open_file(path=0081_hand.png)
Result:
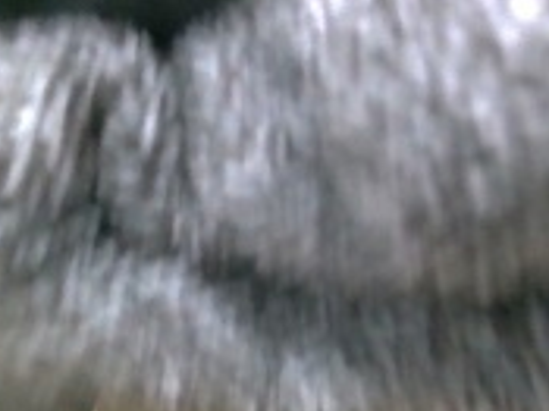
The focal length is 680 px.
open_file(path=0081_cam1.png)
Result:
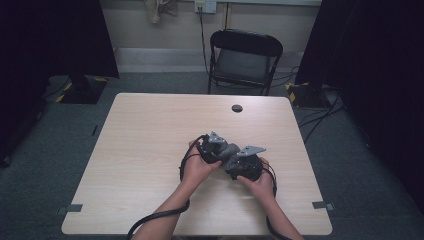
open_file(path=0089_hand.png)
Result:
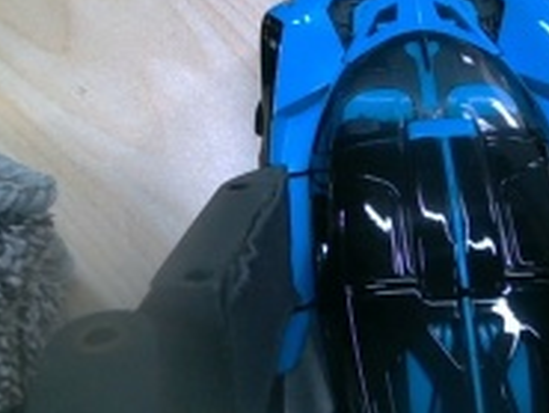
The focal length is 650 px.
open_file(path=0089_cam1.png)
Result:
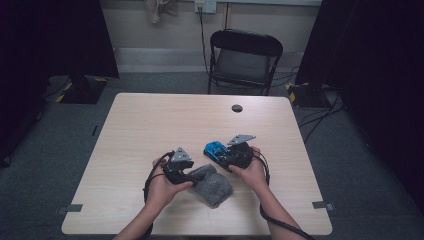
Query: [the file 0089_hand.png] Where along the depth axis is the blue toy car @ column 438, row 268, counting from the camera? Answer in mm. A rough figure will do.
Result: 80 millimetres
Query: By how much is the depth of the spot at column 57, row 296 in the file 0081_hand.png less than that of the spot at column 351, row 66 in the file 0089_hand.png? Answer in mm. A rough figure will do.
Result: 61 millimetres
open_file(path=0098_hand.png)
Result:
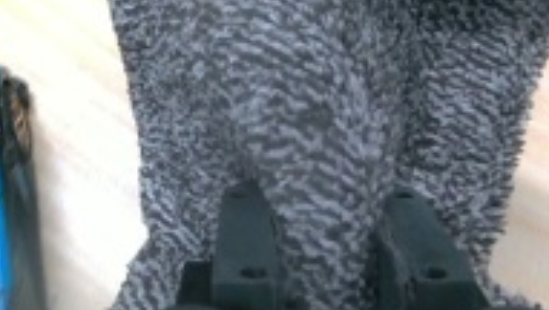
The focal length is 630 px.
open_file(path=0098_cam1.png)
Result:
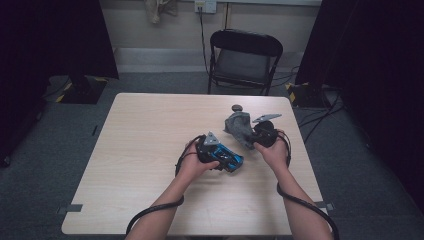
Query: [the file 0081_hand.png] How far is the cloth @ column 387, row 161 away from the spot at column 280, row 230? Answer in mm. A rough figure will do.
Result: 10 millimetres
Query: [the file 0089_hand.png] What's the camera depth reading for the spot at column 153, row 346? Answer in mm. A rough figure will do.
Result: 64 millimetres
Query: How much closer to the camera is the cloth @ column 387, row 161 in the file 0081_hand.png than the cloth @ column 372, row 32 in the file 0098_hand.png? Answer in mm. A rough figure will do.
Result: 39 millimetres
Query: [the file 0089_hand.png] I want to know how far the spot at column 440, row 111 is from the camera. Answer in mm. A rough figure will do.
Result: 96 millimetres
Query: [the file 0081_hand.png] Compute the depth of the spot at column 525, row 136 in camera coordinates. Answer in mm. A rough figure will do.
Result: 43 millimetres
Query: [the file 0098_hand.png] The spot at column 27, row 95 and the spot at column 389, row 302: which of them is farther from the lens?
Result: the spot at column 27, row 95
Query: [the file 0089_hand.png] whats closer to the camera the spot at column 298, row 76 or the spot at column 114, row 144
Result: the spot at column 298, row 76
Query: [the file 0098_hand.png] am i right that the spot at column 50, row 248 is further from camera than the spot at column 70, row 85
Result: nope
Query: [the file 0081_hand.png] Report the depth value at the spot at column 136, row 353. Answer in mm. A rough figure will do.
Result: 57 millimetres
